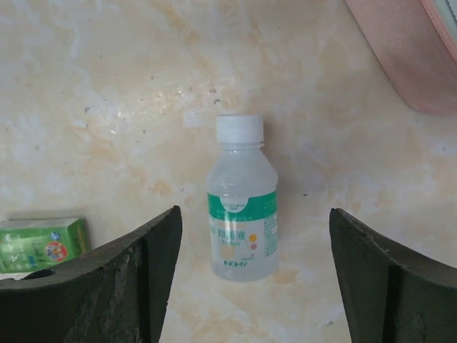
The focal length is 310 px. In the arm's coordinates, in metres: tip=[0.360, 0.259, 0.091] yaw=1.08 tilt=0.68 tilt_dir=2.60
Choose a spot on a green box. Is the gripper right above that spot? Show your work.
Green box: at (34, 244)
Where the gripper would land: (253, 199)
Offset right in the picture ≈ -0.151 m
Offset up in the picture ≈ -0.041 m
Picture right, in the arm's axes = (cos(yaw), sin(yaw)) = (cos(1.08), sin(1.08)) = (0.471, 0.882)
Picture up, in the arm's axes = (-sin(yaw), cos(yaw)) = (-0.882, 0.471)
Move = offset right * picture right + offset up * picture up = -0.151 * (0.471, 0.882) + (-0.041) * (-0.882, 0.471) = (-0.035, -0.152) m
Target = tip + move = (0.360, 0.259) + (-0.035, -0.152) = (0.325, 0.107) m
Length of the move = sqrt((-0.035)^2 + (-0.152)^2) = 0.156 m
Lined up (within 0.02 m)? 0.156 >= 0.02, so no
